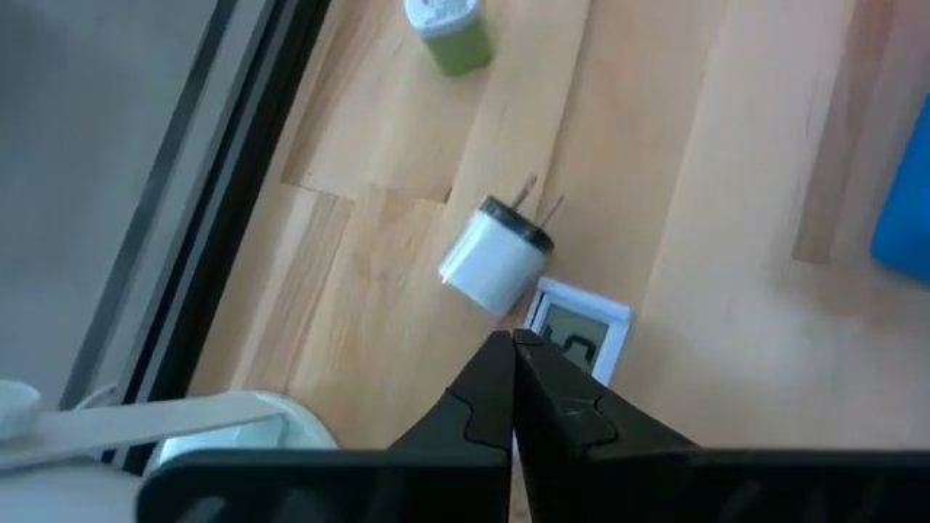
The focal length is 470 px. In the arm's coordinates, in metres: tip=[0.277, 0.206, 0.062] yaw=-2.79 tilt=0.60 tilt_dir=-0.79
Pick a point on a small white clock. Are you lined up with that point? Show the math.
Small white clock: pixel (576, 318)
Going straight down, the gripper lands at: (550, 350)
Error right in the picture ≈ 0.010 m
Error up in the picture ≈ 0.011 m
Picture right, in the arm's axes = (cos(yaw), sin(yaw)) = (cos(-2.79), sin(-2.79)) = (-0.939, -0.344)
Picture up, in the arm's axes = (-sin(yaw), cos(yaw)) = (0.344, -0.939)
Move = error right × picture right + error up × picture up = 0.010 × (-0.939, -0.344) + 0.011 × (0.344, -0.939) = (-0.006, -0.014) m
New position = tip + move = (0.277, 0.206) + (-0.006, -0.014) = (0.271, 0.192) m
Distance to move = √((-0.006)² + (-0.014)²) = 0.015 m
Lined up (within 0.02 m)? 0.015 < 0.02, so yes
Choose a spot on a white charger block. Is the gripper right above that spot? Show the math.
White charger block: pixel (496, 259)
Going straight down, the gripper lands at: (550, 350)
Error right in the picture ≈ -0.014 m
Error up in the picture ≈ 0.031 m
Picture right, in the arm's axes = (cos(yaw), sin(yaw)) = (cos(-2.79), sin(-2.79)) = (-0.939, -0.344)
Picture up, in the arm's axes = (-sin(yaw), cos(yaw)) = (0.344, -0.939)
Move = error right × picture right + error up × picture up = -0.014 × (-0.939, -0.344) + 0.031 × (0.344, -0.939) = (0.024, -0.024) m
New position = tip + move = (0.277, 0.206) + (0.024, -0.024) = (0.301, 0.182) m
Distance to move = √(0.024² + (-0.024)²) = 0.034 m
Lined up (within 0.02 m)? 0.034 ≥ 0.02, so no
